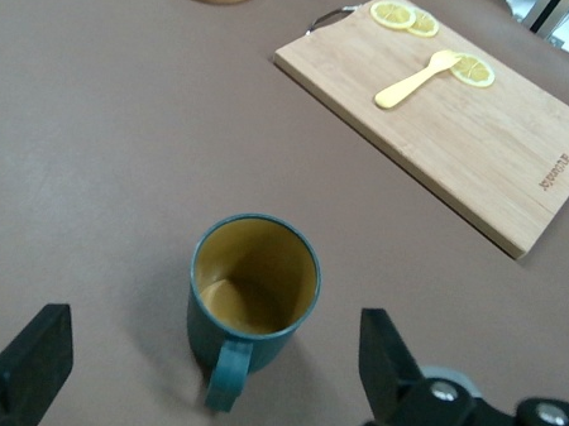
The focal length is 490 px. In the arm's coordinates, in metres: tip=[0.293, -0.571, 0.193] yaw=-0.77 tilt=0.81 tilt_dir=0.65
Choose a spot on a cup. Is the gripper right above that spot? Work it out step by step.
Cup: pixel (254, 290)
Spot straight below the gripper: below the picture
Offset right in the picture ≈ 0.048 m
Offset up in the picture ≈ 0.110 m
Picture right, in the arm's axes = (cos(yaw), sin(yaw)) = (cos(-0.77), sin(-0.77)) = (0.718, -0.696)
Picture up, in the arm's axes = (-sin(yaw), cos(yaw)) = (0.696, 0.718)
Move = offset right × picture right + offset up × picture up = 0.048 × (0.718, -0.696) + 0.110 × (0.696, 0.718) = (0.111, 0.046) m
Target = tip + move = (0.293, -0.571) + (0.111, 0.046) = (0.404, -0.525) m
Length of the move = √(0.111² + 0.046²) = 0.120 m
Lined up (within 0.02 m)? 0.120 ≥ 0.02, so no
